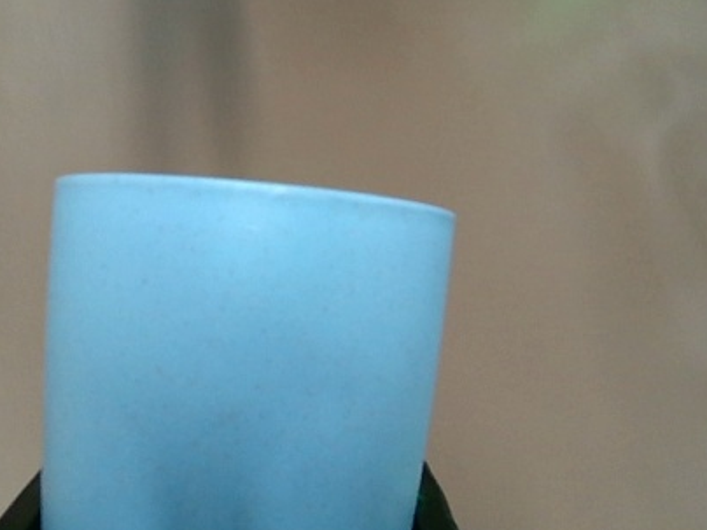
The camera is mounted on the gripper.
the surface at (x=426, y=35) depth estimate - 68.2 cm.
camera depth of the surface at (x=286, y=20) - 63.9 cm.
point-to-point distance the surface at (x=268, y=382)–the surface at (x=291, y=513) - 2.2 cm.
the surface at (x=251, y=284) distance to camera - 9.7 cm.
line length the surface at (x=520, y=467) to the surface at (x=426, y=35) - 41.9 cm.
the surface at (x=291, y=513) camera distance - 10.6 cm.
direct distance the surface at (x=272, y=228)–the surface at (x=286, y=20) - 59.2 cm.
